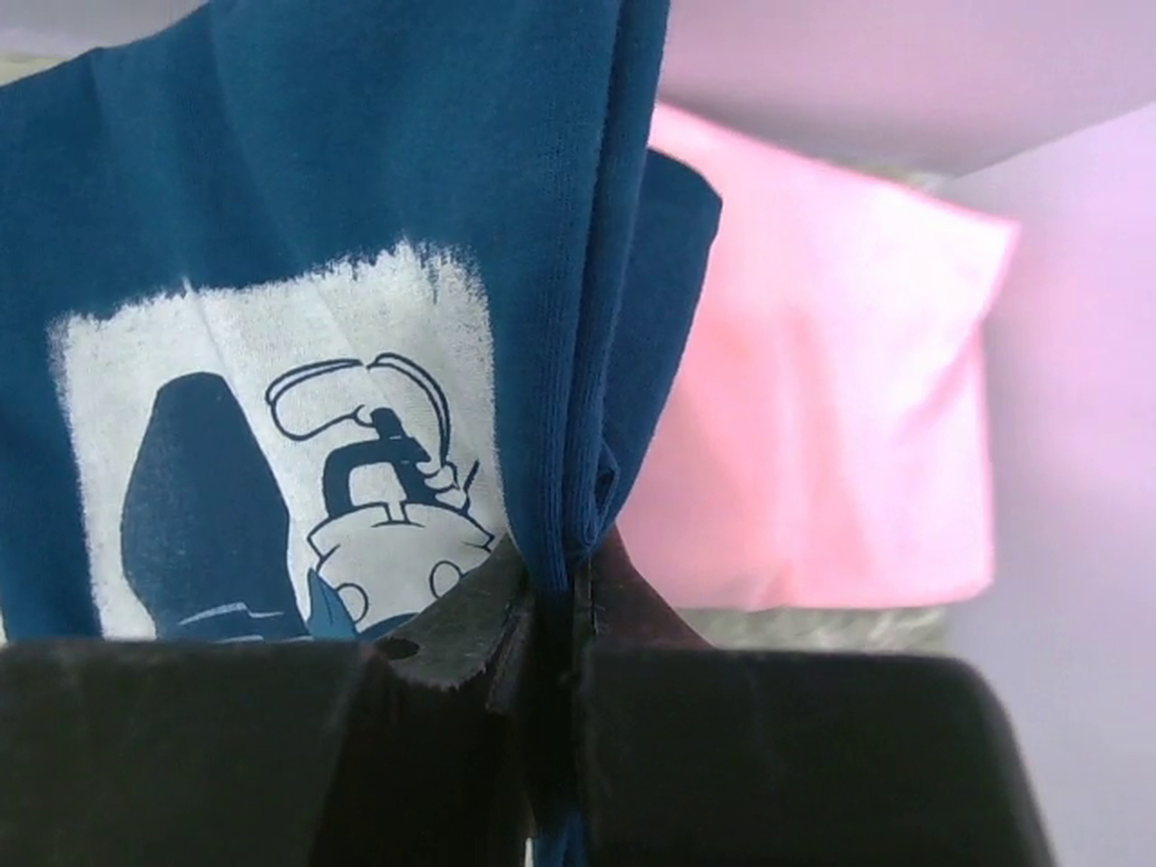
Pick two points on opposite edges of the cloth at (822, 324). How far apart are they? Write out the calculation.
True size ≈ 17.8 cm
Edge pixels: (801, 605), (835, 169)
Apparent size = √((835 - 801)² + (605 - 169)²) = 437 px
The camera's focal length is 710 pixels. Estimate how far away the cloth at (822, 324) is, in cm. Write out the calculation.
Distance = focal length · true size / apparent size = 710 · 17.8 / 437 = 28.9 cm
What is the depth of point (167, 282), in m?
0.159
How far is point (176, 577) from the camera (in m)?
0.168
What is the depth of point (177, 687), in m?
0.032
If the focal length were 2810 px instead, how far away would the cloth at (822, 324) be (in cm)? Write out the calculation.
Distance = focal length · true size / apparent size = 2810 · 17.8 / 437 = 114.5 cm
